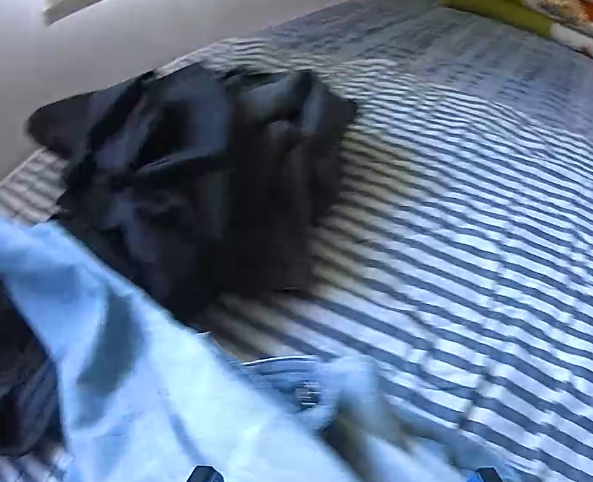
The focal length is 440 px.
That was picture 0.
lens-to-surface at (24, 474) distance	276 millimetres
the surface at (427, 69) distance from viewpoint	775 millimetres
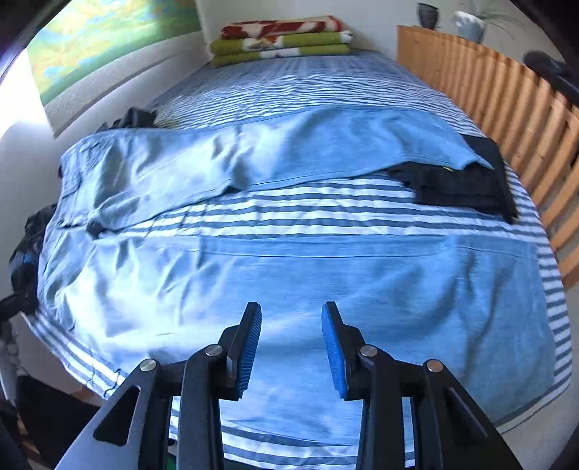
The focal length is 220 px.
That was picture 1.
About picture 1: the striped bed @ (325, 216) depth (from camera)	252 millimetres
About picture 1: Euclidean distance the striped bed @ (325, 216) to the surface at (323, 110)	226 millimetres
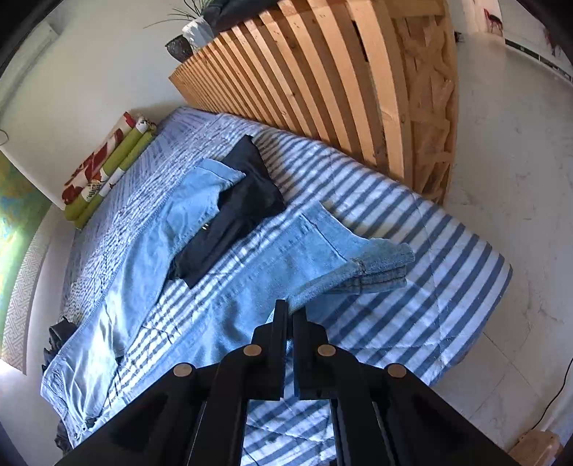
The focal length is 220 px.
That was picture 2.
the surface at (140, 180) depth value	836 millimetres
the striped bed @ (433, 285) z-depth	187 millimetres
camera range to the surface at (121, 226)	655 millimetres
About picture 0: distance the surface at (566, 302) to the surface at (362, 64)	579 millimetres
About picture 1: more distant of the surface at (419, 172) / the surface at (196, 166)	The surface at (196, 166)
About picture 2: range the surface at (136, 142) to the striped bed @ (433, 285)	1558 millimetres
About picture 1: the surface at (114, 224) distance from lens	282 millimetres
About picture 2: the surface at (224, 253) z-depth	319 millimetres
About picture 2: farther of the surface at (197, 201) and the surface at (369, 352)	The surface at (197, 201)
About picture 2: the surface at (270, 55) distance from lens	289 millimetres
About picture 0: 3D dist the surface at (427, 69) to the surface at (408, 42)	188 millimetres
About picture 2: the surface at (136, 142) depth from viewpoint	1111 millimetres
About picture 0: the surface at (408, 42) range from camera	914 millimetres
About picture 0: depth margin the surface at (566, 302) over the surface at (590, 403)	76 millimetres
